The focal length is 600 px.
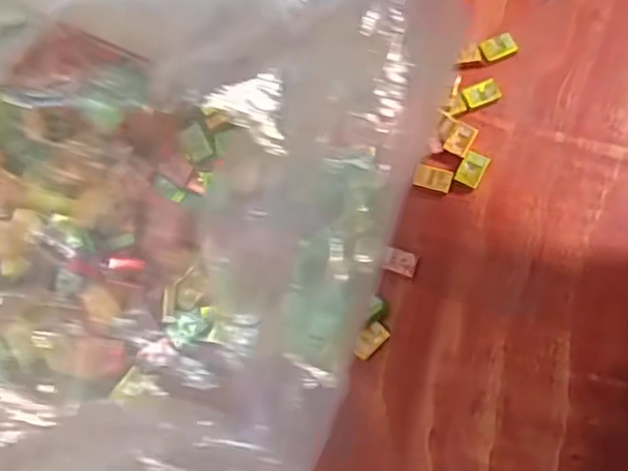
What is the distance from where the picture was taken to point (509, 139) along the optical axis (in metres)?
0.445

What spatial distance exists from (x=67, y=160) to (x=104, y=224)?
4.5 cm

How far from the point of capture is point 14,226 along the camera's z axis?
0.365m

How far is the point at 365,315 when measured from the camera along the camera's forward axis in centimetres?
40.5

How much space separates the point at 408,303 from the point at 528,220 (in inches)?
4.13

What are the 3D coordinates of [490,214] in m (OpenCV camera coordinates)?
(0.125, -0.015, 0.427)

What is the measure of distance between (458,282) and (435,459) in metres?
0.117

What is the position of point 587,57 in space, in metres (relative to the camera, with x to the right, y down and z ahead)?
(0.209, -0.136, 0.461)

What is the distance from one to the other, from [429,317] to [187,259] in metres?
0.168

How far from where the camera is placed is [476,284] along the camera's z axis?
41.7 cm

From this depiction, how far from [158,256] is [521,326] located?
0.248 metres

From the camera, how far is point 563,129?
44.8 centimetres

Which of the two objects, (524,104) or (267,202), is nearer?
(267,202)

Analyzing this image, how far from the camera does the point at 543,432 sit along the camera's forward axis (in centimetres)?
39.4

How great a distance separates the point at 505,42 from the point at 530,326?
0.212 metres

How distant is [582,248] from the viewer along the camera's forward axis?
423 millimetres

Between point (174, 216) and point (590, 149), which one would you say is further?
point (590, 149)

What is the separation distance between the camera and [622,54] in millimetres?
459

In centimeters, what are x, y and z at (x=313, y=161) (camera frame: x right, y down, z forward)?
(0.0, -5.0, 41.1)

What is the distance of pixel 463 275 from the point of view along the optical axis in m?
0.418

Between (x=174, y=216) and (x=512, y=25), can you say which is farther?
(x=512, y=25)
